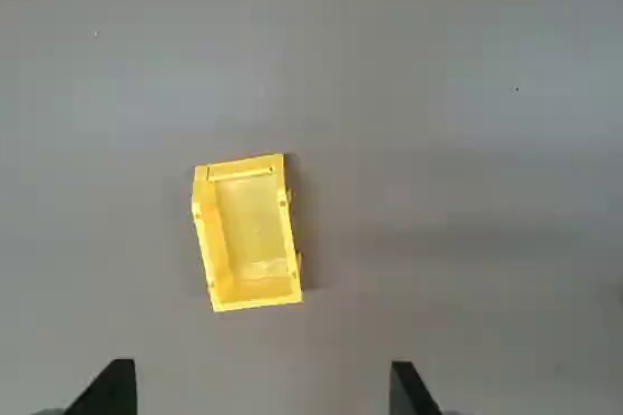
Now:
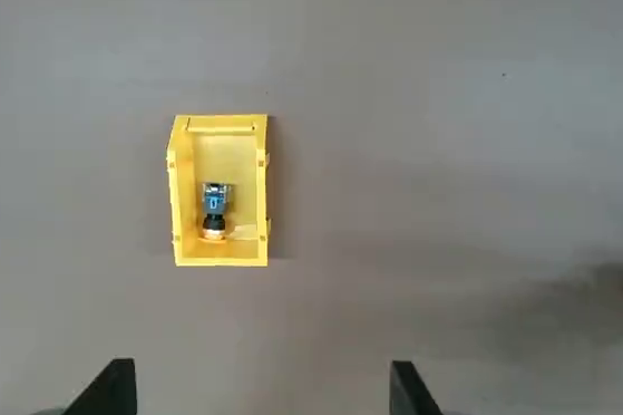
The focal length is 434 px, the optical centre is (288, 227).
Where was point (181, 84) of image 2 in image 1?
[197, 134]
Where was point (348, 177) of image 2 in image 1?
[372, 203]
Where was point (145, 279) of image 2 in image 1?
[186, 324]
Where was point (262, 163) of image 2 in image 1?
[284, 202]
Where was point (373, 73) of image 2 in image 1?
[384, 97]
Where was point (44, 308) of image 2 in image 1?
[94, 362]
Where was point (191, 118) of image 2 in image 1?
[210, 167]
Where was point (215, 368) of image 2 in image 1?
[264, 404]
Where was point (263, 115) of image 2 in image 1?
[279, 155]
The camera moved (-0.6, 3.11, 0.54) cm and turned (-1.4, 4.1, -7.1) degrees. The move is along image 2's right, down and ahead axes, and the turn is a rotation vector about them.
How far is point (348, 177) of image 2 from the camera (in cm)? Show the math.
Match in image 1: (372, 203)
Lens distortion: small
Corrected for the turn = (372, 203) rotated by (1.4, -4.1, 7.1) degrees = (343, 201)
Shift in y = 201 − 177 = 24 px
Pixels from centre = 201 − 227 = -26 px
Depth = (focal length × move down − pixels from centre × move ahead) / shift = (434 × 3.11 − (-26) × 0.54) / 24 = (1349.74 − (-14.04)) / 24 = 1363.78 / 24 = 56.8 cm
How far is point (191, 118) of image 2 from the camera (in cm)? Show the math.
Match in image 1: (210, 167)
Lens distortion: small
Corrected for the turn = (210, 167) rotated by (1.4, -4.1, 7.1) degrees = (186, 144)
Shift in y = 144 − 118 = 26 px
Pixels from centre = 144 − 227 = -83 px
Depth = (focal length × move down − pixels from centre × move ahead) / shift = (434 × 3.11 − (-83) × 0.54) / 26 = (1349.74 − (-44.82)) / 26 = 1394.56 / 26 = 53.6 cm
